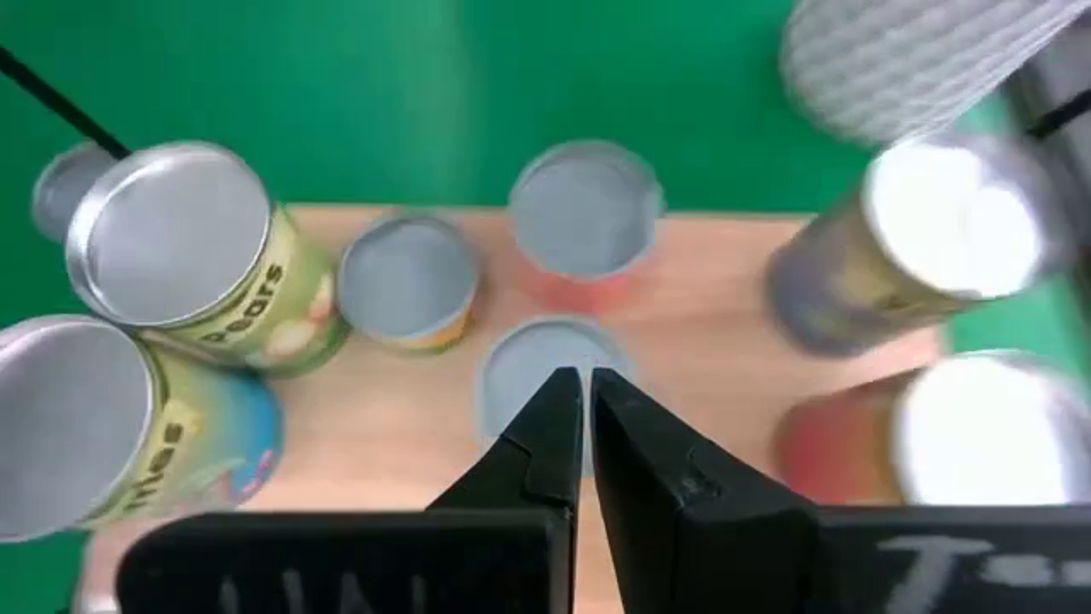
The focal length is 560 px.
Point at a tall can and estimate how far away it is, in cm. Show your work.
Location: (941, 239)
Edges: (879, 157), (941, 320)
Size in the image = sqrt((941 - 879)**2 + (320 - 157)**2) = 174 px
True size ~ 6.3 cm
Distance from the camera = focal length * true size / size in the image = 560 * 6.3 / 174 = 20.3 cm
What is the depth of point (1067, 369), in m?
0.319
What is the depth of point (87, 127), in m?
0.236
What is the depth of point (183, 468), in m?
0.192
